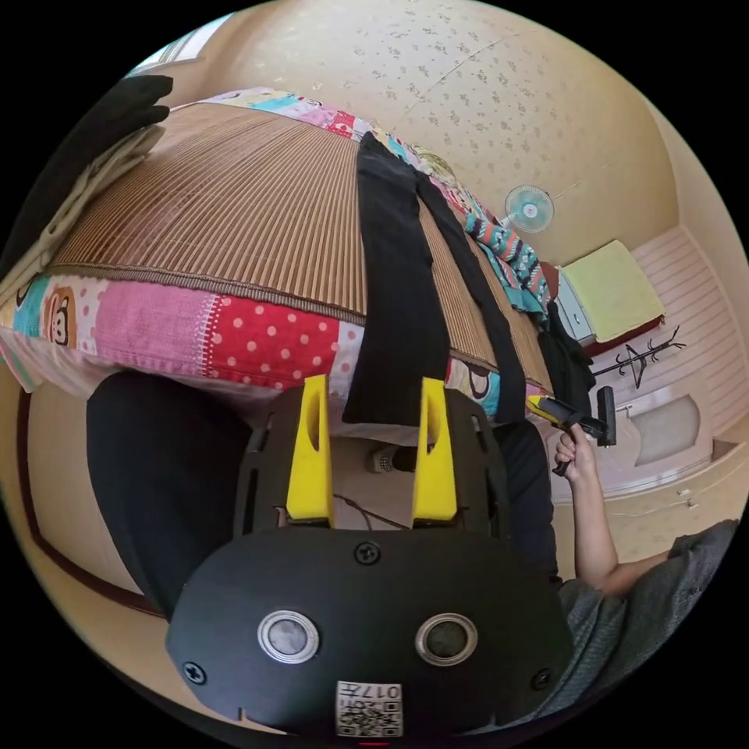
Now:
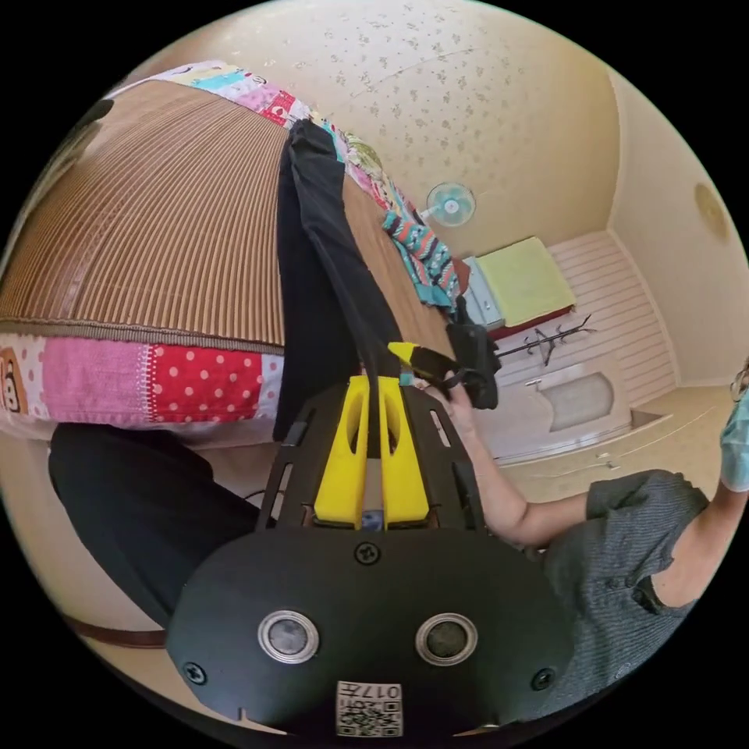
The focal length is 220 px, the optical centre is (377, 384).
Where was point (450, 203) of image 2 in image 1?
[528, 207]
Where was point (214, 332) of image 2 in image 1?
[290, 291]
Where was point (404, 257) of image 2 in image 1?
[490, 258]
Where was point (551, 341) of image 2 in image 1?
[643, 359]
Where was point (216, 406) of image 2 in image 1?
[280, 370]
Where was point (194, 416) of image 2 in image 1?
[254, 377]
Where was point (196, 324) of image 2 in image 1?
[270, 281]
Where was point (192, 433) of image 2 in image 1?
[250, 400]
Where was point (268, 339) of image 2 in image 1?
[349, 307]
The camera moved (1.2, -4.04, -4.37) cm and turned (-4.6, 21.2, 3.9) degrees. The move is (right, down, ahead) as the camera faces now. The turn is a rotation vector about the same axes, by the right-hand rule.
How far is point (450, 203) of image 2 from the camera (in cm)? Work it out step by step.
Match in image 1: (528, 207)
Lens distortion: too large to triangulate
Depth ≈ 126.3 cm
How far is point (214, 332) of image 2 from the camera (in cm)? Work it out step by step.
Match in image 1: (290, 291)
Lens distortion: too large to triangulate
Depth ≈ 17.9 cm
